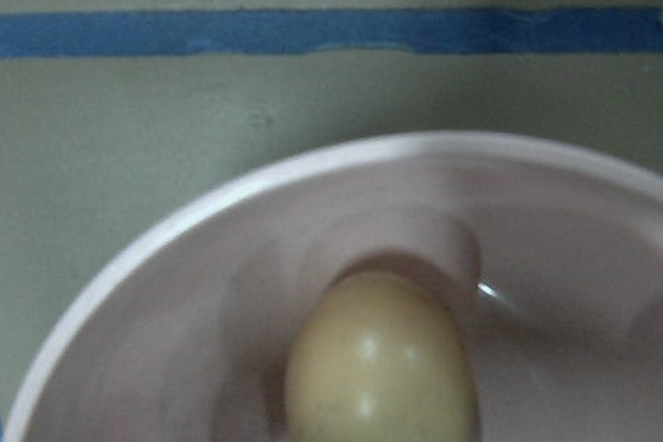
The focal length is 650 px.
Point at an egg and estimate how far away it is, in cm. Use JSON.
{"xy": [380, 386], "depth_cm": 13.6}
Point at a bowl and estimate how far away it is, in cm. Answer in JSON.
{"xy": [645, 344], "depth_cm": 14.0}
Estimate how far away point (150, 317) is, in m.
0.123
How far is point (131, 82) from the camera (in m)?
0.154
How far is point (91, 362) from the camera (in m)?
0.112
